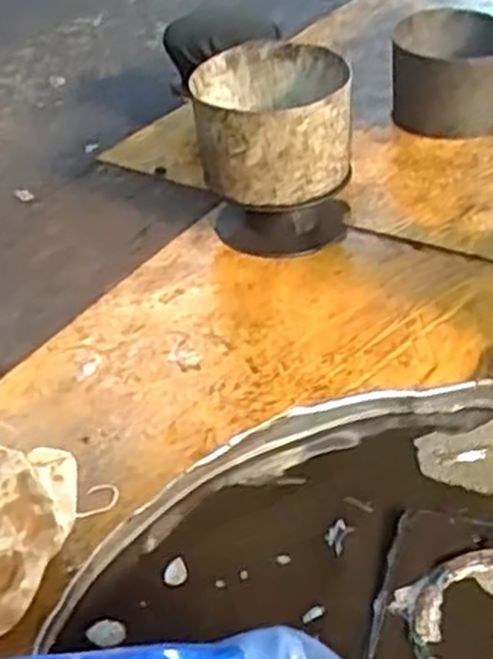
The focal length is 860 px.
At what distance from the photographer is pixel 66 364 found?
1.36m

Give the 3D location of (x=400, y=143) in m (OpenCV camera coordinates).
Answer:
(0.345, -0.414, 1.938)

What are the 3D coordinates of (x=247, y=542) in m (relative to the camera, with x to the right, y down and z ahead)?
(0.000, 0.145, 0.575)

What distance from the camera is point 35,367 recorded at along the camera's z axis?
4.454 feet

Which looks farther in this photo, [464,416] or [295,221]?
[295,221]

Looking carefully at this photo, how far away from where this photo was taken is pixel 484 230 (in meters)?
1.61

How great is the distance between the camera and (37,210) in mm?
1732

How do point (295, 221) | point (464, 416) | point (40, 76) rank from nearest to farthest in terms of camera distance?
point (464, 416) → point (295, 221) → point (40, 76)

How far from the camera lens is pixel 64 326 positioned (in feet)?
4.70

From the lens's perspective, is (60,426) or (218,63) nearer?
(60,426)

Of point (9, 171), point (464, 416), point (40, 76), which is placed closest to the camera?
point (464, 416)

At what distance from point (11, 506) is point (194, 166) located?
1091 mm

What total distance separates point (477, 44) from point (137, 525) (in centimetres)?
176.4

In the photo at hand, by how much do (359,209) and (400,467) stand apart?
114.4cm

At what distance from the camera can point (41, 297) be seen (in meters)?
1.51

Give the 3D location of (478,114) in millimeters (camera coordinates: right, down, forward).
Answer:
(507, -468, 1901)

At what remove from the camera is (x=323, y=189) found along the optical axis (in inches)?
61.10

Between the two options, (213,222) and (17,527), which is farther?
(213,222)

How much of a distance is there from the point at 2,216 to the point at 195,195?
1.285ft

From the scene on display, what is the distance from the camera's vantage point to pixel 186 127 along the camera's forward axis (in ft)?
6.65

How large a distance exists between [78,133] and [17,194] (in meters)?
0.31

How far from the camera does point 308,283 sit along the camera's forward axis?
4.991 feet

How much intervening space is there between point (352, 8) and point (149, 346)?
1.78 m
